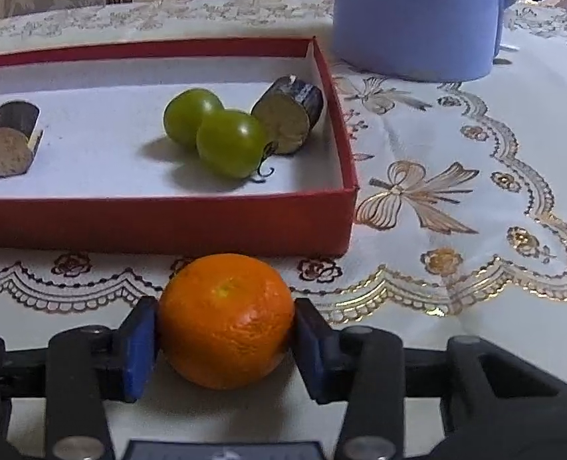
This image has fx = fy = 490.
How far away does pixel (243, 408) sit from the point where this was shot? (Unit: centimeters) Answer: 15.3 centimeters
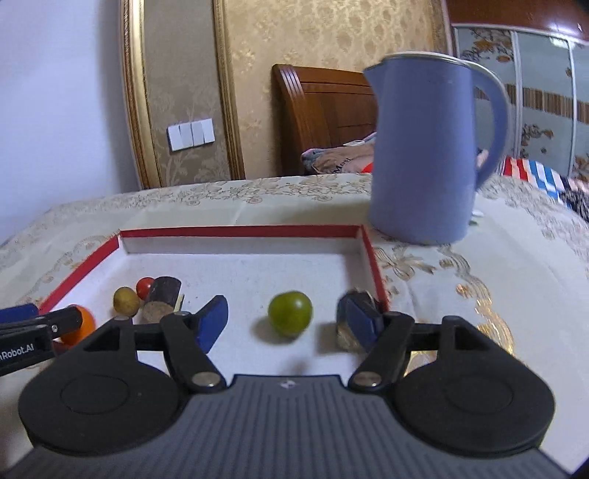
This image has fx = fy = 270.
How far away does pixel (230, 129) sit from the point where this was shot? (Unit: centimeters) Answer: 101.4 centimeters
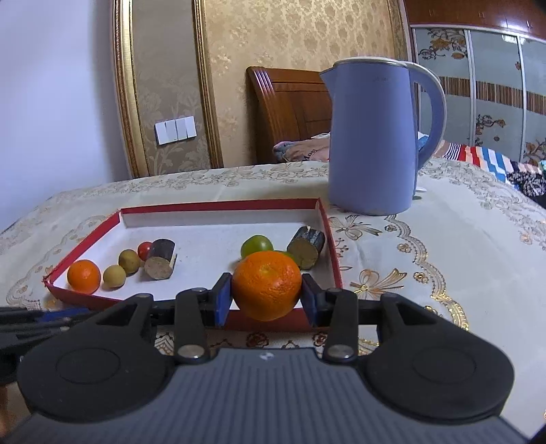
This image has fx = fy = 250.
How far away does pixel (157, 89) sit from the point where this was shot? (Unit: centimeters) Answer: 86.7 centimeters
